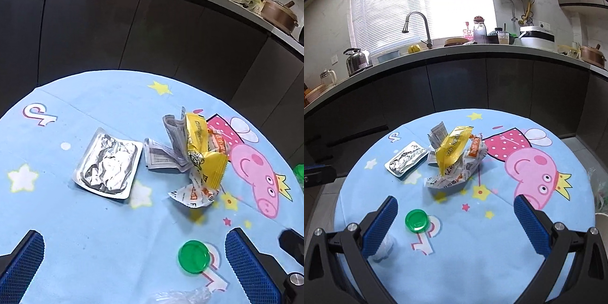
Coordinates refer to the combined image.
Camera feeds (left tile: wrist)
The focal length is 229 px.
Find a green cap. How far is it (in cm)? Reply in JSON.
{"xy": [193, 258], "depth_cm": 23.1}
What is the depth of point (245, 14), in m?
0.900
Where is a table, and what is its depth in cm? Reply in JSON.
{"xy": [75, 248], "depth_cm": 20.8}
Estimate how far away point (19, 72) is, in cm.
65.8
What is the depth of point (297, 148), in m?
1.217
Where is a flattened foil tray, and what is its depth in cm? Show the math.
Location: (109, 165)
Opposite edges: (83, 154), (134, 174)
Apparent size = √((134 − 83)² + (174 − 154)²) = 55 px
Actual size ≈ 6.6 cm
Distance from the camera = focal length × actual size / apparent size = 229 × 6.6 / 55 = 27.5 cm
